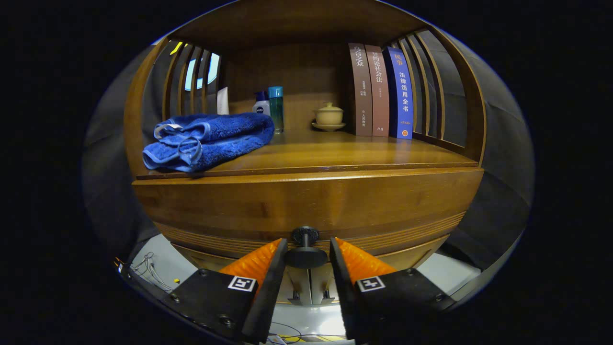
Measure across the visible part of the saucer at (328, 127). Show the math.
Real size: about 6.9 cm
Opposite edges: (313, 126), (342, 127)
Apparent size = sqrt((342 - 313)^2 + (127 - 126)^2) = 29 px
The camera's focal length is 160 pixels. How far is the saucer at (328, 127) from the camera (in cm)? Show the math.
Distance from the camera = focal length * real size / apparent size = 160 * 6.9 / 29 = 38.1 cm
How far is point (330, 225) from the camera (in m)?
0.132
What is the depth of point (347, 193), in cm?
12.0
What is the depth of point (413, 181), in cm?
11.7
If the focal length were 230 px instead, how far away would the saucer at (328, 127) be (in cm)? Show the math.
Distance from the camera = focal length * real size / apparent size = 230 * 6.9 / 29 = 54.7 cm
